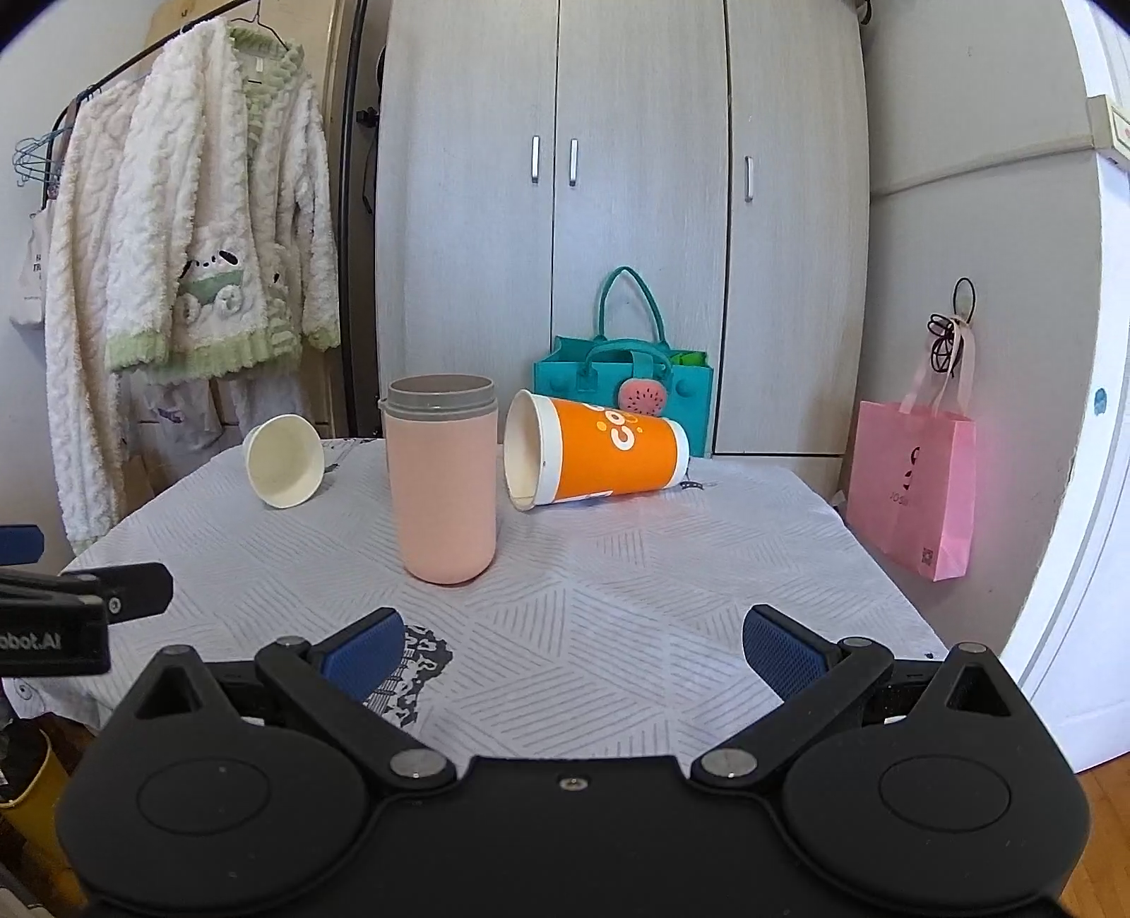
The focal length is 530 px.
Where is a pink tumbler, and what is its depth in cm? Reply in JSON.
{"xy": [441, 422], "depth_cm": 25.0}
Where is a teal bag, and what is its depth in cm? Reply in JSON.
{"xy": [590, 371], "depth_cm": 81.5}
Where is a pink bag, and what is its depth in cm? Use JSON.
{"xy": [912, 492], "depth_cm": 75.6}
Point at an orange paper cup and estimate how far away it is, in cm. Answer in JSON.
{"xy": [566, 450], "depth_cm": 36.4}
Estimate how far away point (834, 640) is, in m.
0.252
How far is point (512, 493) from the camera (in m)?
0.413
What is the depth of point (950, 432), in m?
0.642
